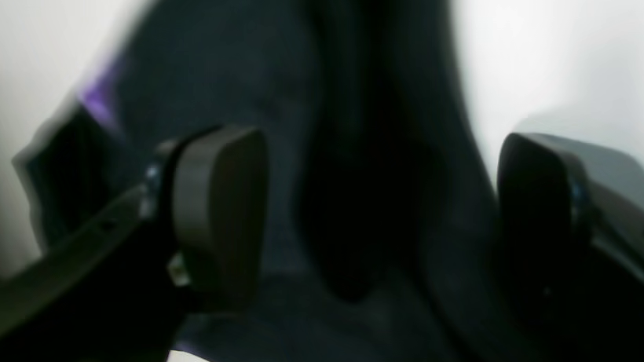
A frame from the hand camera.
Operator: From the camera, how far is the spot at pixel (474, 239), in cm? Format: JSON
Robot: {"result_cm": 10.6}
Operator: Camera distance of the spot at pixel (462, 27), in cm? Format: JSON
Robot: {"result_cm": 11.7}
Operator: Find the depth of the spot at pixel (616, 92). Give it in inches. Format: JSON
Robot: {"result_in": 3.7}
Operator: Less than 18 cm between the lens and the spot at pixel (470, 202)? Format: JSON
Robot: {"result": true}
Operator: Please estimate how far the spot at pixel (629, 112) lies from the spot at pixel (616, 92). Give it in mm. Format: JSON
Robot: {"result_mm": 6}
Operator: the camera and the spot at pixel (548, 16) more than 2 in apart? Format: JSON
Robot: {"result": true}
